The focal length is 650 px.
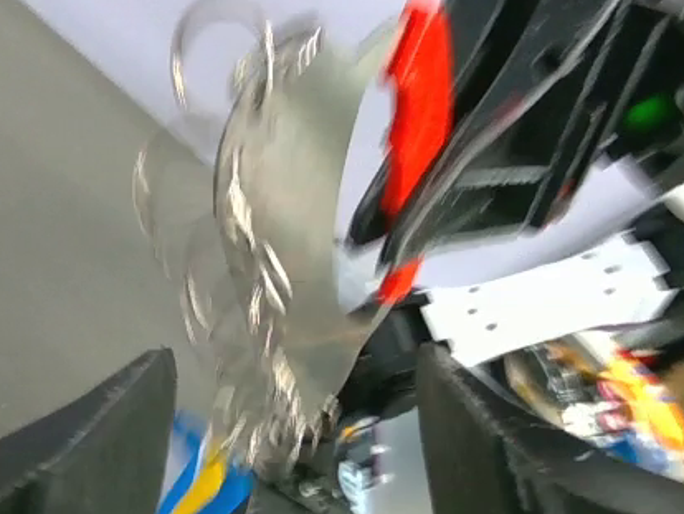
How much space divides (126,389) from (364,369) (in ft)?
1.356

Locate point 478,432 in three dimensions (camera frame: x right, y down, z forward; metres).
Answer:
(0.020, 0.026, 0.097)

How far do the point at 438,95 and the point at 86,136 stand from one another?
19.14 inches

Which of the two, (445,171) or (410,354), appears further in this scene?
(410,354)

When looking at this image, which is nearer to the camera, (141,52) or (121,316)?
(121,316)

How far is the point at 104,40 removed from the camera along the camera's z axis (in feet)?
2.258

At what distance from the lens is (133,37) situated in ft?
2.281

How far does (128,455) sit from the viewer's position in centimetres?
9.1

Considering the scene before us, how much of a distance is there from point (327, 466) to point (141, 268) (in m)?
0.238

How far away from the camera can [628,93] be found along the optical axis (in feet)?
0.769

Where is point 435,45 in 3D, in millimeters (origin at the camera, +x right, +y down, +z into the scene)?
(22, -50, 158)

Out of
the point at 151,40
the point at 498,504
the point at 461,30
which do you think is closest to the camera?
the point at 498,504

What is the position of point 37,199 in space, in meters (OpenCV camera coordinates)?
(-0.238, -0.046, 0.488)

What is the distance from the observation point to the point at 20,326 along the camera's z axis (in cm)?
41.2

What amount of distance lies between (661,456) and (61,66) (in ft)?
9.426

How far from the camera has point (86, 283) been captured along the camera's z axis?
18.88 inches

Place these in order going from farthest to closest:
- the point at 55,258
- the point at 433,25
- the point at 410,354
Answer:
1. the point at 410,354
2. the point at 55,258
3. the point at 433,25

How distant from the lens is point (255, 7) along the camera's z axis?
68.0 centimetres

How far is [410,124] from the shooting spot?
0.168 m

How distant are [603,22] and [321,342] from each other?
0.428 feet

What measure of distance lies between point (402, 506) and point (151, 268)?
33.6 centimetres

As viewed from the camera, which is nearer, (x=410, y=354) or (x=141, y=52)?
(x=410, y=354)

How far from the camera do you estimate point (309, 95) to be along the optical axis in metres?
0.141
